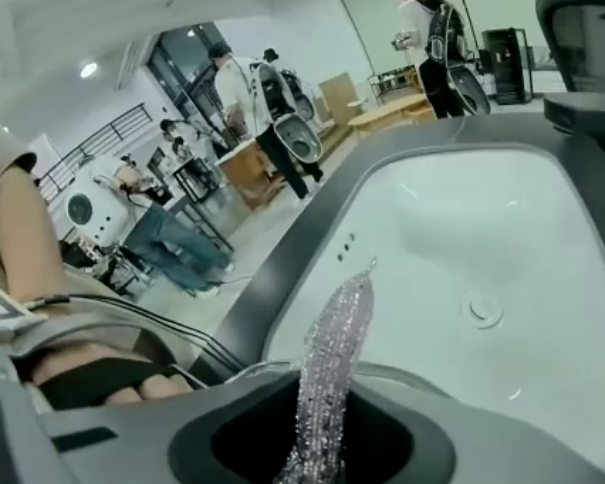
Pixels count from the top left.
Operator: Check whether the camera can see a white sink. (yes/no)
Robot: Yes.
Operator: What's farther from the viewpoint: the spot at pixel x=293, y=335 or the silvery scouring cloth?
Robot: The spot at pixel x=293, y=335.
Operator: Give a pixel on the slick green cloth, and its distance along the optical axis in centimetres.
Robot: Not in the image.
